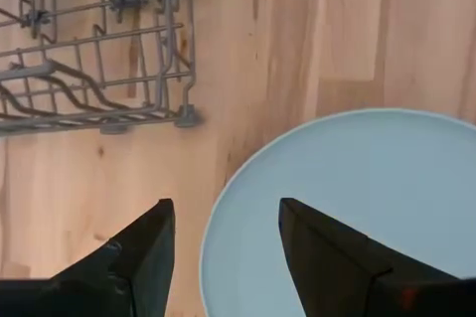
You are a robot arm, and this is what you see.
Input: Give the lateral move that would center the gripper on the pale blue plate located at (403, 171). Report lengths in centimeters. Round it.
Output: Right by 16cm
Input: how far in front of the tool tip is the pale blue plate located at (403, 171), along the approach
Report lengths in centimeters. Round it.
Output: 14cm
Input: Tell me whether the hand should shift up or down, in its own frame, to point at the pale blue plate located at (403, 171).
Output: Down
